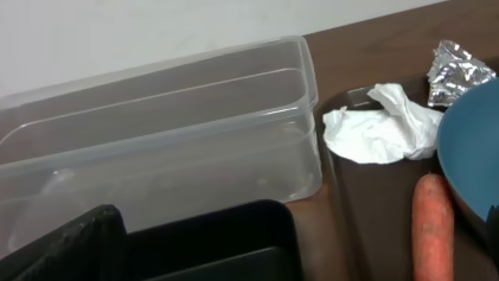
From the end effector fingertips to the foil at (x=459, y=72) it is thirty-four centimetres.
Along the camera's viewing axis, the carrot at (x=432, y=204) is twenty-six centimetres out.
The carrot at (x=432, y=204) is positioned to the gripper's right.
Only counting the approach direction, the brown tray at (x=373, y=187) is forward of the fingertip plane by eighteen centimetres.
